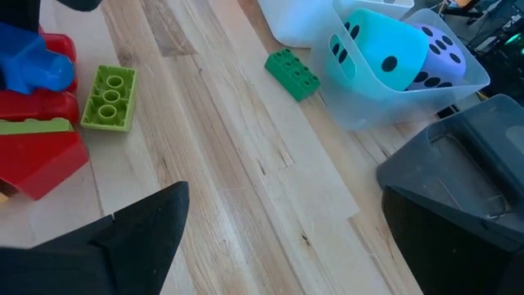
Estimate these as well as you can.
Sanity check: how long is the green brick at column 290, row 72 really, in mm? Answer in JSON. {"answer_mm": 67}
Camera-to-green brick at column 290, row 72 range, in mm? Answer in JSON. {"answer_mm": 313}
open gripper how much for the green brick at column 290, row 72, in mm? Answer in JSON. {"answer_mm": 36}
